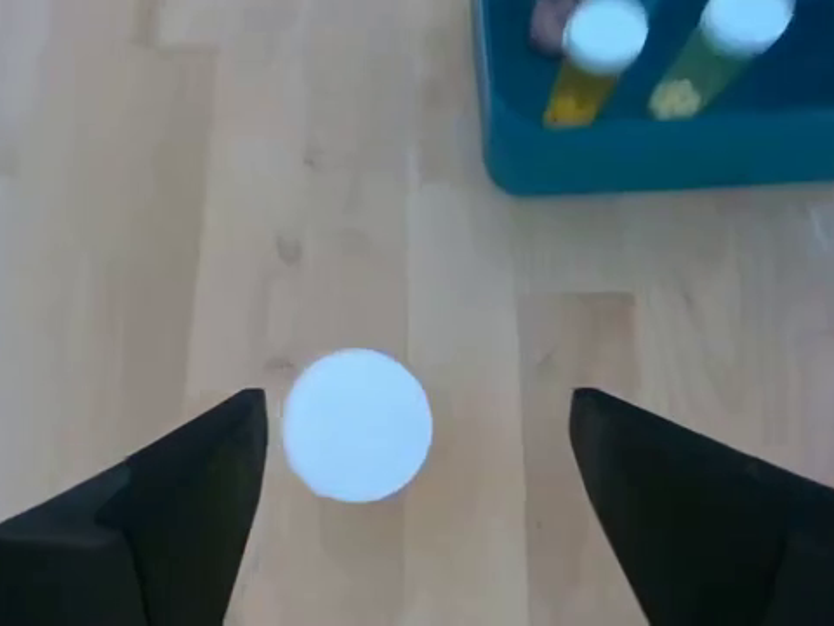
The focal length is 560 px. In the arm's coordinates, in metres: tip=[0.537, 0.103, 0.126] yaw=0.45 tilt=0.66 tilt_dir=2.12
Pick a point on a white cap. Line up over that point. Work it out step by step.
White cap: at (607, 25)
Where the gripper would land: (422, 442)
Error right in the image ~ 0.068 m
Error up in the image ~ 0.139 m
Image right, in the arm's axes = (cos(yaw), sin(yaw)) = (cos(0.45), sin(0.45)) = (0.900, 0.435)
Image up, in the arm's axes = (-sin(yaw), cos(yaw)) = (-0.435, 0.900)
Move = error right * image right + error up * image up = 0.068 * (0.900, 0.435) + 0.139 * (-0.435, 0.900) = (0.001, 0.155) m
Target = tip + move = (0.537, 0.103) + (0.001, 0.155) = (0.538, 0.258) m
Length of the move = sqrt(0.001**2 + 0.155**2) = 0.155 m
Lined up before moving (within 0.02 m)? 0.155 >= 0.02, so no
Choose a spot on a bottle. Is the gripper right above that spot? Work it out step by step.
Bottle: at (742, 25)
Where the gripper would land: (422, 442)
Error right in the image ~ 0.114 m
Error up in the image ~ 0.138 m
Image right, in the arm's axes = (cos(yaw), sin(yaw)) = (cos(0.45), sin(0.45)) = (0.900, 0.435)
Image up, in the arm's axes = (-sin(yaw), cos(yaw)) = (-0.435, 0.900)
Move = error right * image right + error up * image up = 0.114 * (0.900, 0.435) + 0.138 * (-0.435, 0.900) = (0.043, 0.174) m
Target = tip + move = (0.537, 0.103) + (0.043, 0.174) = (0.580, 0.277) m
Length of the move = sqrt(0.043**2 + 0.174**2) = 0.179 m
Lined up (within 0.02 m)? 0.179 >= 0.02, so no
